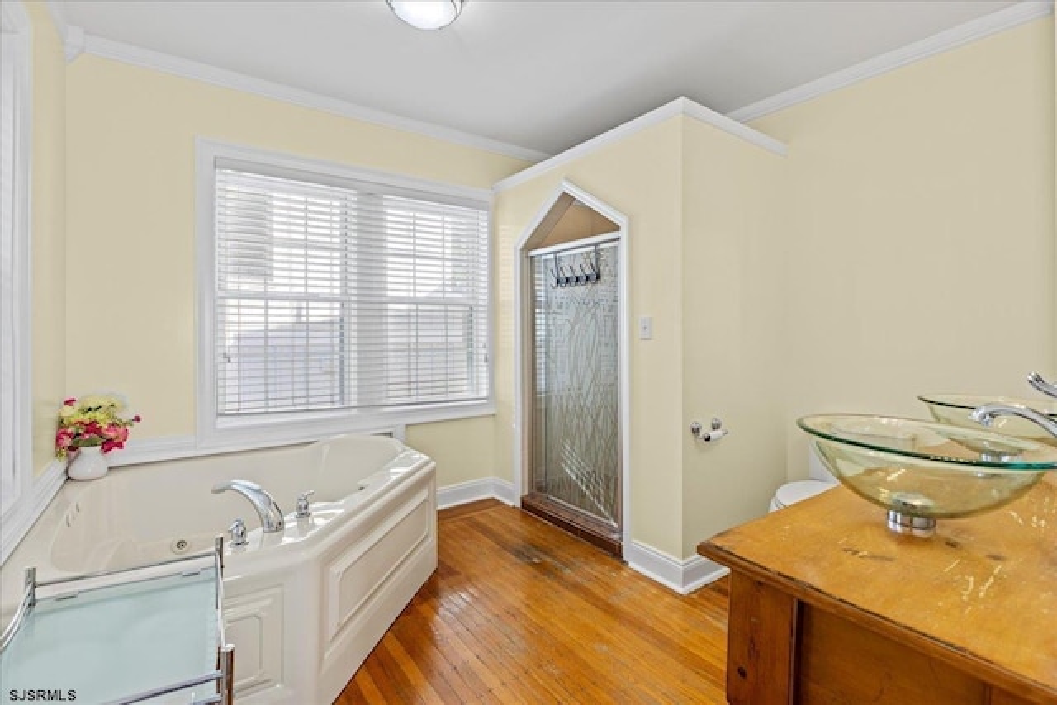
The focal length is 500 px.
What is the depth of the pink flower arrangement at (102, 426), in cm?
226.6
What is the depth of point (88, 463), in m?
2.234
